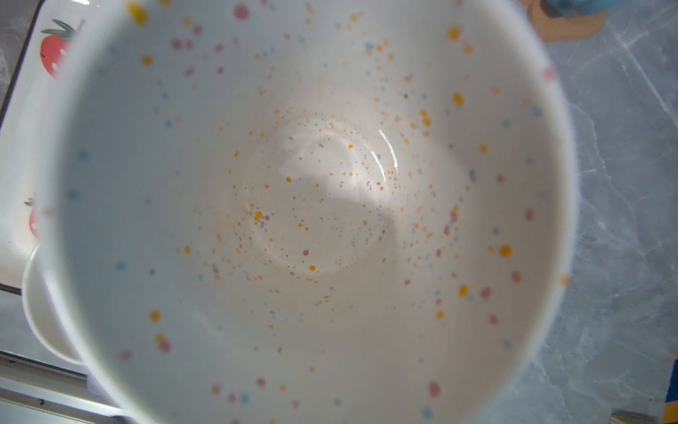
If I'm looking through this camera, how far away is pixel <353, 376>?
6.4 cm

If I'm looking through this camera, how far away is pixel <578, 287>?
26.7 cm

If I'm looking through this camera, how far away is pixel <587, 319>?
26.8 cm

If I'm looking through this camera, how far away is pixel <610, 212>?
27.3 cm

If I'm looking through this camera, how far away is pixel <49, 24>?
21.0 cm

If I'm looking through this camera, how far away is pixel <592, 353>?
26.7 cm

